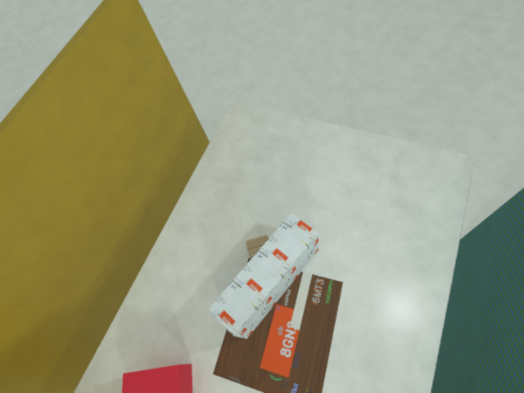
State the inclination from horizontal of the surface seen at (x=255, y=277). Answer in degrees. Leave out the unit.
0
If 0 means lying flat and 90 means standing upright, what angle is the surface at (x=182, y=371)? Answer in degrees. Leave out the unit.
89
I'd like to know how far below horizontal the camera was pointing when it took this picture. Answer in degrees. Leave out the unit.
63
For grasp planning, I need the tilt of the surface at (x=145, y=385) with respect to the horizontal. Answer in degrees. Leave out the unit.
0
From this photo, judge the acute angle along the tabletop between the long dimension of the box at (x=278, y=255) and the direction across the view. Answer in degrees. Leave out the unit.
49
